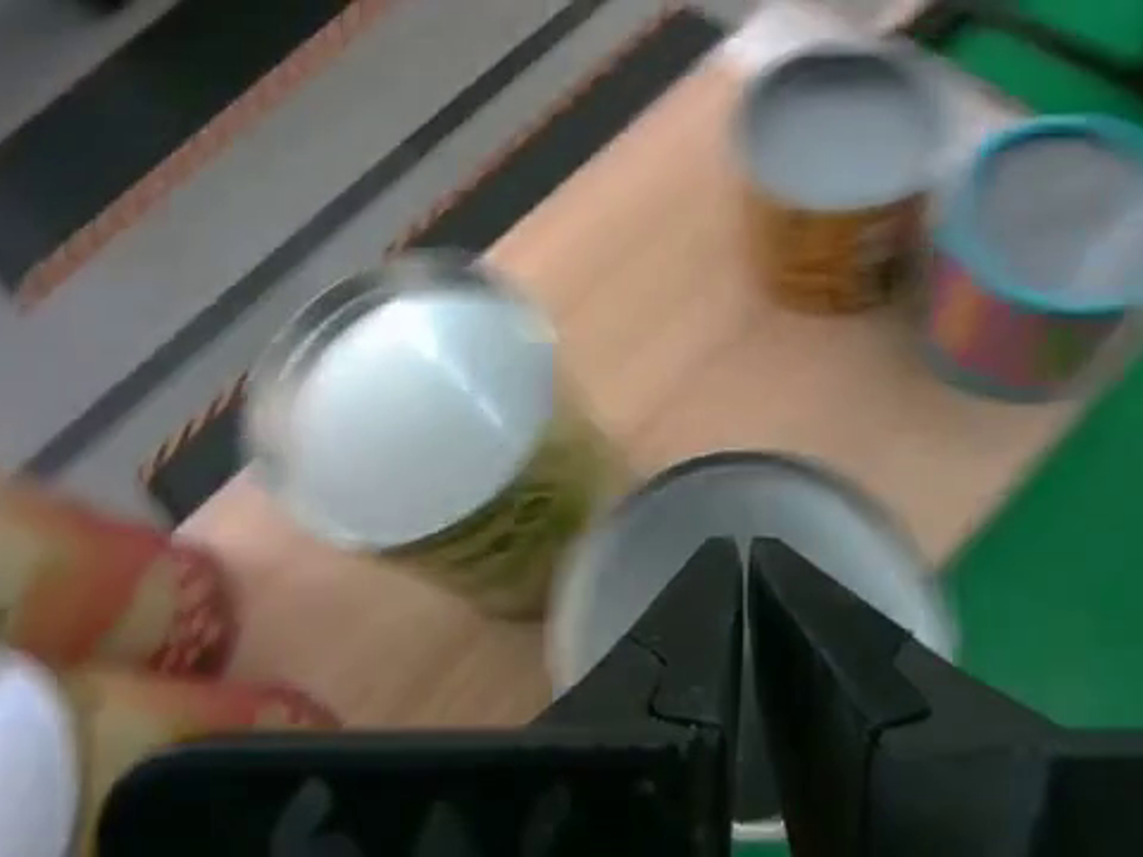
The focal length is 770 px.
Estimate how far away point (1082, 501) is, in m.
0.37
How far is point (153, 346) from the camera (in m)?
1.54
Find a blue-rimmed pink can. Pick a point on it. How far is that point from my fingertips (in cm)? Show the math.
Where the fingertips would meet: at (745, 571), depth: about 11.0 cm
Blue-rimmed pink can: at (1072, 229), depth: about 20.5 cm
Ahead = object depth - fingertip depth = 20.5 - 11.0 = 9.5 cm
Right of the fingertips: about 9.7 cm
Down from the fingertips: about -7.4 cm
Total distance = sqrt(ahead^2 + right^2 + down^2) = sqrt(9.5^2 + 9.7^2 + (-7.4)^2) = 15.5 cm
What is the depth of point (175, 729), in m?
0.17
